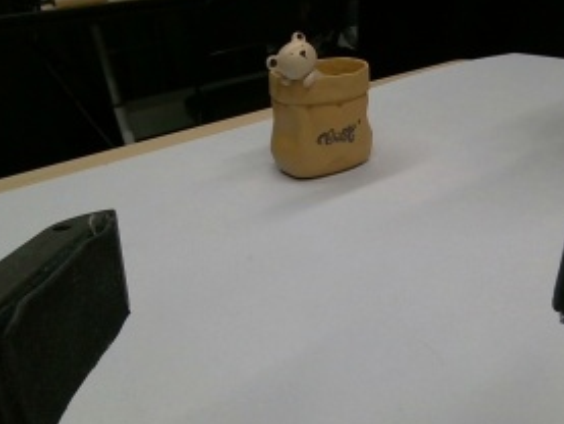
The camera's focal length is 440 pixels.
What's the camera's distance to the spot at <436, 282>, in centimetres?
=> 22.8
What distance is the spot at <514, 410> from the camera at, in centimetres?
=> 16.0
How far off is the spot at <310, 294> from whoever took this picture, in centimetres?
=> 23.2
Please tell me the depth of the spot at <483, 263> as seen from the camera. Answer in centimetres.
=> 23.6
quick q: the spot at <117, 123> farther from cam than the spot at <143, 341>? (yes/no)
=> yes
